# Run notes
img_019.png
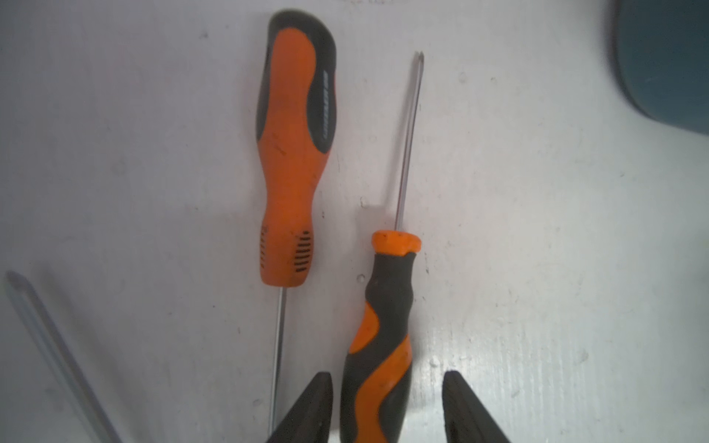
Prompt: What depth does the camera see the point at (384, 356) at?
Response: Around 3.6 inches.

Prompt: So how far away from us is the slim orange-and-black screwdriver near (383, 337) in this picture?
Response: 3.7 inches or so.

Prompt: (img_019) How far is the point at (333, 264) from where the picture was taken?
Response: Close to 3.9 inches.

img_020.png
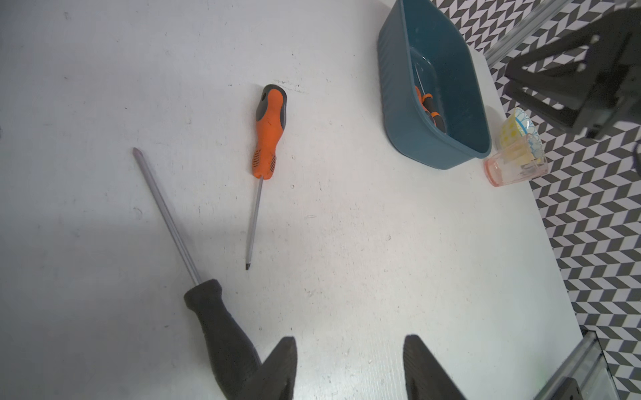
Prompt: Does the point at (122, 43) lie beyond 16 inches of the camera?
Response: No.

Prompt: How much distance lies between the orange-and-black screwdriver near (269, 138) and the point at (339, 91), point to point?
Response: 5.6 inches

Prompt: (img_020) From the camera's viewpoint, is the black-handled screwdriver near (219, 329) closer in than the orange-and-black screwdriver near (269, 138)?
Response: Yes.

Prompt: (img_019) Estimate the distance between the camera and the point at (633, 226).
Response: Close to 4.8 inches.

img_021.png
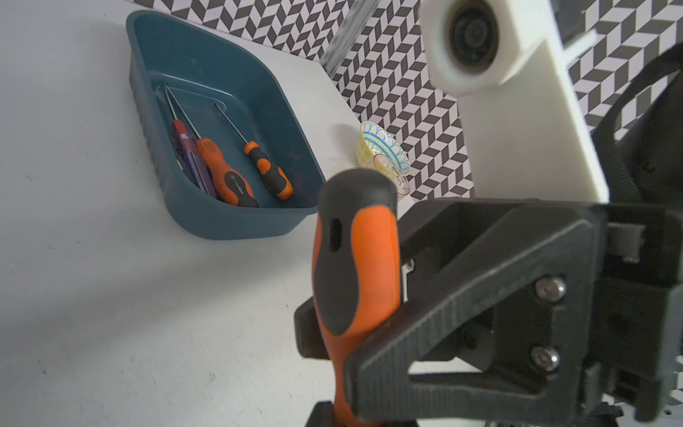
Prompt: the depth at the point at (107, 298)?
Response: Roughly 8.5 inches from the viewpoint.

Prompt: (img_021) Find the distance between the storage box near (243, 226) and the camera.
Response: Its depth is about 11.6 inches.

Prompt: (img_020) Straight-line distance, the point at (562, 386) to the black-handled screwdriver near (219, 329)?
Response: Roughly 21.3 inches.

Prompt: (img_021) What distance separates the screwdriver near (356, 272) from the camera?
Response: 3.4 inches or so.

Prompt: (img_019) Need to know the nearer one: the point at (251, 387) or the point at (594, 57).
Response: Closer: the point at (251, 387)

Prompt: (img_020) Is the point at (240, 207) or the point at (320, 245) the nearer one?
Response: the point at (240, 207)

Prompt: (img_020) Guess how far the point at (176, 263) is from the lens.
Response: About 6.0 inches from the camera.

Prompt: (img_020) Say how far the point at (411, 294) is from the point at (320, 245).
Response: roughly 4.9 inches

